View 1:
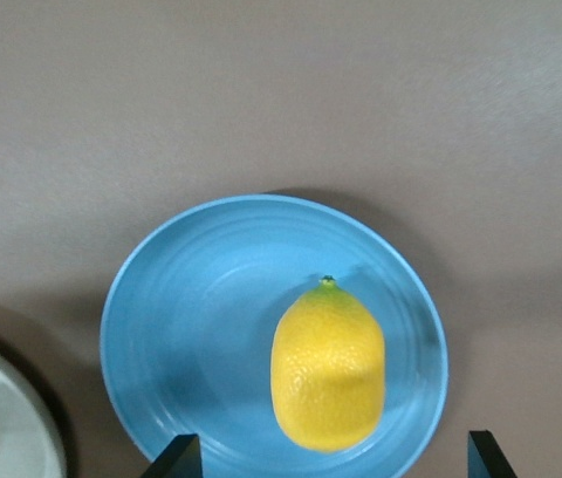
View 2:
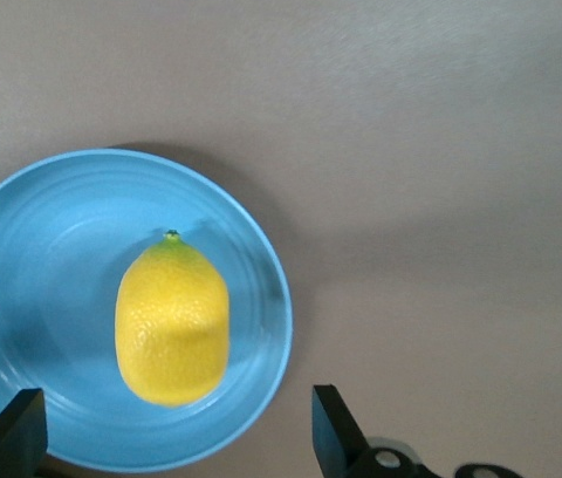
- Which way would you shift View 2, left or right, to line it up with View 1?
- Right
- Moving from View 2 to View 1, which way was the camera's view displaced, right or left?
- Left
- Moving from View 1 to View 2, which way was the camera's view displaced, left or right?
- Right
